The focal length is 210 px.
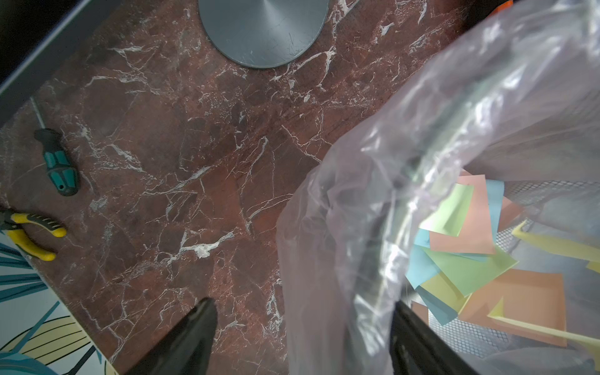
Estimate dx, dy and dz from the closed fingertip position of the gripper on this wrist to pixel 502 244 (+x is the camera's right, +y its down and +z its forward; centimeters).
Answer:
(19.8, 0.3, 10.9)

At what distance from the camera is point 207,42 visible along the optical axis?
331mm

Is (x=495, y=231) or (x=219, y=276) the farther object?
(x=219, y=276)

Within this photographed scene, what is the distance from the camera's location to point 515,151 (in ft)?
0.548

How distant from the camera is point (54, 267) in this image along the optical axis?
0.336 m

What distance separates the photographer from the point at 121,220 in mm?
334

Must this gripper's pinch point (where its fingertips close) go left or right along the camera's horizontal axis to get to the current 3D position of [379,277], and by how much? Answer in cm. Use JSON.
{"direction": "right", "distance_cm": 2.1}

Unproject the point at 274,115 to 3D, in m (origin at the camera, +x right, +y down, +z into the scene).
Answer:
(-0.039, -0.103, 0.329)

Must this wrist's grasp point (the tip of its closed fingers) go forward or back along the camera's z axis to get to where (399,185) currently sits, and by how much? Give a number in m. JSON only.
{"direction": "back", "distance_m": 0.040}

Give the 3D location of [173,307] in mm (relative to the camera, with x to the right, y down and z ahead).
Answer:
(-199, 179, 331)

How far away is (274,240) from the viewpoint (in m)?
0.327

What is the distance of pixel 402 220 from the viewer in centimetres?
5.5

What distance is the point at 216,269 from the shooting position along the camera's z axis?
330 mm

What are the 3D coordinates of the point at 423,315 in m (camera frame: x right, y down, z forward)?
(0.147, 0.143, 0.249)

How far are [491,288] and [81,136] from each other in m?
0.570

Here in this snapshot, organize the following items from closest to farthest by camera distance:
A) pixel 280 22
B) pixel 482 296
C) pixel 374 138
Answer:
1. pixel 374 138
2. pixel 482 296
3. pixel 280 22

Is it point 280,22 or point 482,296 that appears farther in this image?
point 280,22

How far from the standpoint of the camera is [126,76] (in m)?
0.334

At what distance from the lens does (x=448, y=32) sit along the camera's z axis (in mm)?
322

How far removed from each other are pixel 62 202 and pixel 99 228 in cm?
7.3

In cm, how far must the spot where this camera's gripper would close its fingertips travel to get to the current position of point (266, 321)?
27.8

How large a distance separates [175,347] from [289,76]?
1.100 ft

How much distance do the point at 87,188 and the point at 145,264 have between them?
0.148 meters

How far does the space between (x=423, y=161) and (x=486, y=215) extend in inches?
8.35

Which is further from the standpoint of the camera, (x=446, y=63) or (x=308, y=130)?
(x=308, y=130)

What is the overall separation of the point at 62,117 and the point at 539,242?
2.044 ft

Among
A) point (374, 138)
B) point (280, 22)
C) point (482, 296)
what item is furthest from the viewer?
point (280, 22)
